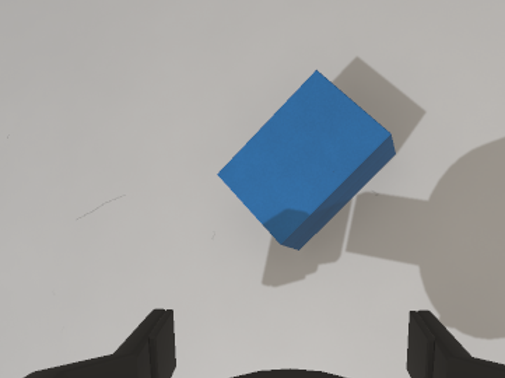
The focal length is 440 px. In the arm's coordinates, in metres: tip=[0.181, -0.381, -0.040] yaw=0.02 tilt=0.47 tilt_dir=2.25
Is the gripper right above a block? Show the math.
Block: pixel (308, 161)
Going straight down, the gripper lands at: (316, 329)
Gap right in the picture ≈ 0.003 m
Gap up in the picture ≈ 0.060 m
Picture right, in the arm's axes = (cos(yaw), sin(yaw)) = (cos(0.02), sin(0.02)) = (1.000, 0.020)
Picture up, in the arm's axes = (-sin(yaw), cos(yaw)) = (-0.020, 1.000)
Move = gap right × picture right + gap up × picture up = 0.003 × (1.000, 0.020) + 0.060 × (-0.020, 1.000) = (0.002, 0.060) m
Goal = tip + move = (0.181, -0.381) + (0.002, 0.060) = (0.183, -0.321) m
Length of the move = √(0.002² + 0.060²) = 0.060 m
Lined up (within 0.02 m)? 0.060 ≥ 0.02, so no
